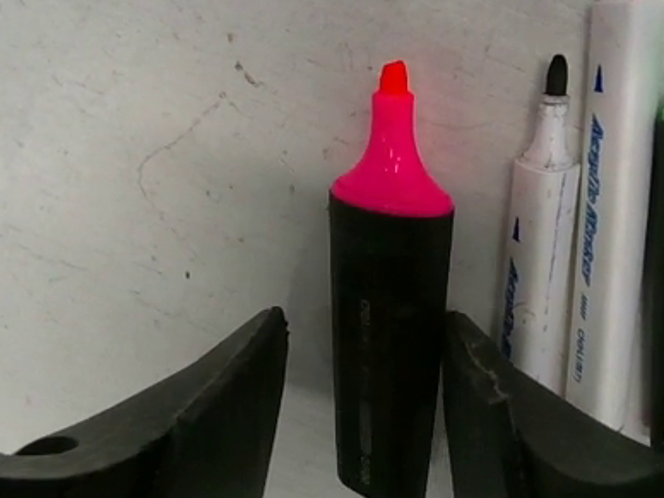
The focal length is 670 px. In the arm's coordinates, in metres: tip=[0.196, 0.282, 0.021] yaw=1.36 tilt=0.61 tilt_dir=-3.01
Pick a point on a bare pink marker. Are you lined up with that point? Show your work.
Bare pink marker: pixel (391, 296)
Spot straight below the gripper: (362, 329)
Error right in the image ≈ 0.010 m
Error up in the image ≈ 0.012 m
Image right, in the arm's axes = (cos(yaw), sin(yaw)) = (cos(1.36), sin(1.36)) = (0.209, 0.978)
Image up, in the arm's axes = (-sin(yaw), cos(yaw)) = (-0.978, 0.209)
Move = error right · image right + error up · image up = 0.010 · (0.209, 0.978) + 0.012 · (-0.978, 0.209) = (-0.010, 0.012) m
New position = tip + move = (0.196, 0.282) + (-0.010, 0.012) = (0.186, 0.294) m
Length of the move = √((-0.010)² + 0.012²) = 0.016 m
Lined up (within 0.02 m)? 0.016 < 0.02, so yes
